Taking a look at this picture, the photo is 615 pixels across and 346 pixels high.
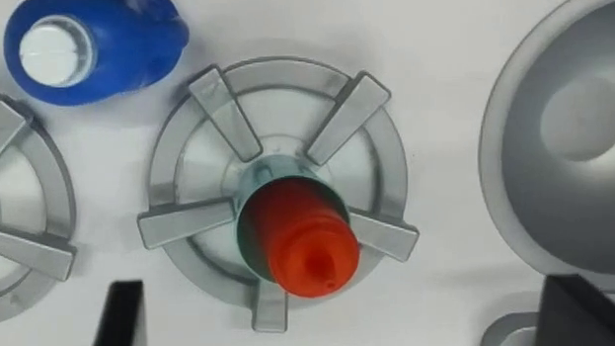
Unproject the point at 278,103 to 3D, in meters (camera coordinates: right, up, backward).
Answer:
(-0.015, 0.035, -0.368)

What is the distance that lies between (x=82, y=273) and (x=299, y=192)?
0.151 metres

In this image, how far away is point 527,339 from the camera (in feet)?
1.308

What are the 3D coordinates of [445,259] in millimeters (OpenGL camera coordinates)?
(73, -47, -399)

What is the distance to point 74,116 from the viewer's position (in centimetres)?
35.7

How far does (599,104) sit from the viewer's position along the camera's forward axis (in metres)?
0.412

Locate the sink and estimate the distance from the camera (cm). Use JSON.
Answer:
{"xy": [497, 119], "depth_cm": 38.5}

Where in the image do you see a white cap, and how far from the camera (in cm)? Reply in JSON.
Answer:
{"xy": [56, 52], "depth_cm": 23.0}

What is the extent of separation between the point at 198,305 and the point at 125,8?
0.177 m

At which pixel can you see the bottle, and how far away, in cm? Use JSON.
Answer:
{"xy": [313, 254], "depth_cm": 26.6}

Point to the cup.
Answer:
[275, 166]

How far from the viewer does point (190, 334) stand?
38.9 cm

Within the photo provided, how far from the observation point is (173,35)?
29.7 centimetres

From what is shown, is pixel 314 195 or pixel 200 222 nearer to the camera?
pixel 314 195

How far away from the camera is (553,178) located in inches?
16.29

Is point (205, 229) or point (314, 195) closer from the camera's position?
point (314, 195)

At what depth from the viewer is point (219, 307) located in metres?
0.388

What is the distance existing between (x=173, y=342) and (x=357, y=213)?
124 millimetres

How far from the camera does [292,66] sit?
361 mm

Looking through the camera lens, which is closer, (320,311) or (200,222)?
(200,222)
